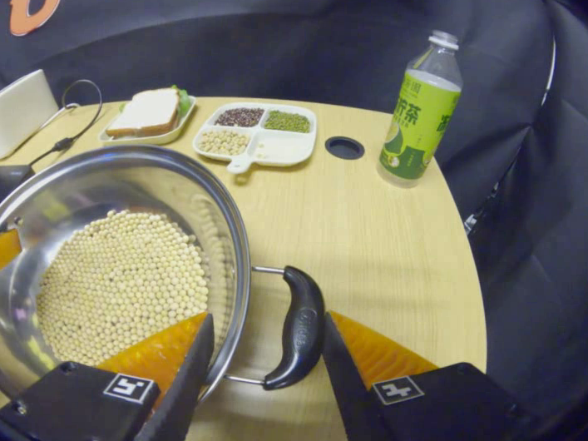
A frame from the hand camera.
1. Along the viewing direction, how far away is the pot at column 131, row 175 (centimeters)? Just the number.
21.8
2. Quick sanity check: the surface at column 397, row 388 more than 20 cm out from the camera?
no
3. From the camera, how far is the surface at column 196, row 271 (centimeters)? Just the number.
20.8
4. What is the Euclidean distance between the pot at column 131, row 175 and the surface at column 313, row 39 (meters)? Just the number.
0.480
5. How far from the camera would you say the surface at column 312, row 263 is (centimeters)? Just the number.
23.4
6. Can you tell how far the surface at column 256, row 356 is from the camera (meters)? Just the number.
0.175
